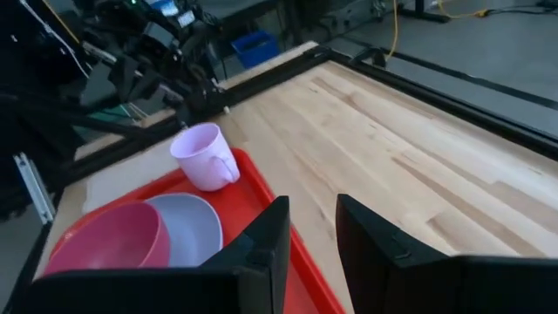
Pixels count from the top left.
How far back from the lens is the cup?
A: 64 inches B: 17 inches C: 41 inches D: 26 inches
B: 17 inches
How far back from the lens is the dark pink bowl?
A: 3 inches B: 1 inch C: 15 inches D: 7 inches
C: 15 inches
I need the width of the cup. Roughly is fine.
3 inches
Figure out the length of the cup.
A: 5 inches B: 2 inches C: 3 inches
A: 5 inches
